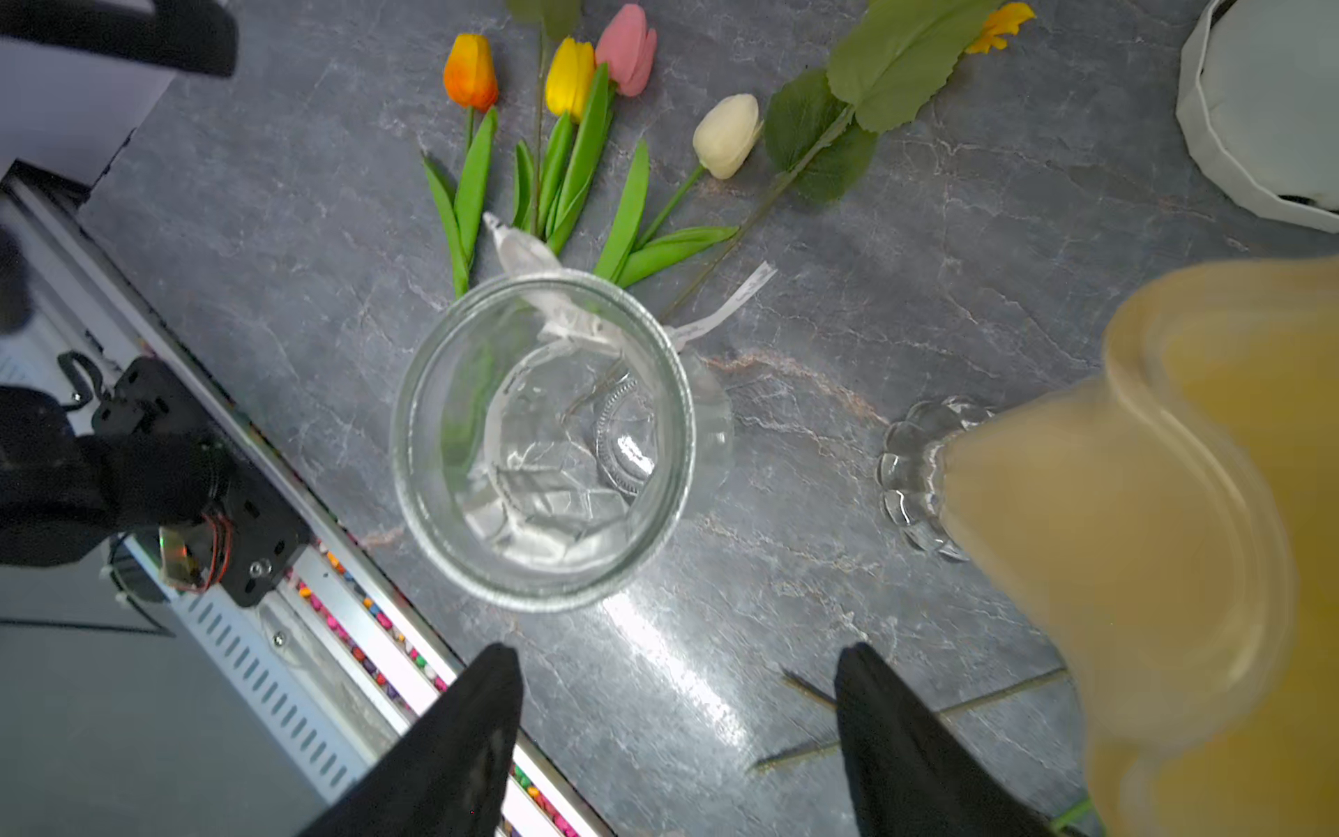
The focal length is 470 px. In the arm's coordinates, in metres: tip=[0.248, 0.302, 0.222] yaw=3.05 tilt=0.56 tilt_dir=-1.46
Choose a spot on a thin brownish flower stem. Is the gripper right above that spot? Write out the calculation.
Thin brownish flower stem: pixel (839, 126)
Where the gripper would land: (715, 520)
Offset right in the image ≈ 0.074 m
Offset up in the image ≈ 0.223 m
Image right, in the arm's axes = (cos(yaw), sin(yaw)) = (cos(3.05), sin(3.05)) = (-0.996, 0.091)
Image up, in the arm's axes = (-sin(yaw), cos(yaw)) = (-0.091, -0.996)
Move = offset right × image right + offset up × image up = 0.074 × (-0.996, 0.091) + 0.223 × (-0.091, -0.996) = (-0.094, -0.215) m
Goal = tip + move = (0.248, 0.302) + (-0.094, -0.215) = (0.154, 0.087) m
Distance to move = √((-0.094)² + (-0.215)²) = 0.235 m
Lined up (within 0.02 m)? 0.235 ≥ 0.02, so no
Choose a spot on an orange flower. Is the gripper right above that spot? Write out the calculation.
Orange flower: pixel (467, 77)
Where the gripper would land: (715, 520)
Offset right in the image ≈ -0.168 m
Offset up in the image ≈ 0.276 m
Image right, in the arm's axes = (cos(yaw), sin(yaw)) = (cos(3.05), sin(3.05)) = (-0.996, 0.091)
Image up, in the arm's axes = (-sin(yaw), cos(yaw)) = (-0.091, -0.996)
Move = offset right × image right + offset up × image up = -0.168 × (-0.996, 0.091) + 0.276 × (-0.091, -0.996) = (0.142, -0.290) m
Goal = tip + move = (0.248, 0.302) + (0.142, -0.290) = (0.390, 0.012) m
Distance to move = √(0.142² + (-0.290)²) = 0.323 m
Lined up (within 0.02 m)? 0.323 ≥ 0.02, so no
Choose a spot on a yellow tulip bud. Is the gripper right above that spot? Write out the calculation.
Yellow tulip bud: pixel (574, 59)
Where the gripper would land: (715, 520)
Offset right in the image ≈ -0.090 m
Offset up in the image ≈ 0.273 m
Image right, in the arm's axes = (cos(yaw), sin(yaw)) = (cos(3.05), sin(3.05)) = (-0.996, 0.091)
Image up, in the arm's axes = (-sin(yaw), cos(yaw)) = (-0.091, -0.996)
Move = offset right × image right + offset up × image up = -0.090 × (-0.996, 0.091) + 0.273 × (-0.091, -0.996) = (0.065, -0.280) m
Goal = tip + move = (0.248, 0.302) + (0.065, -0.280) = (0.313, 0.022) m
Distance to move = √(0.065² + (-0.280)²) = 0.287 m
Lined up (within 0.02 m)? 0.287 ≥ 0.02, so no
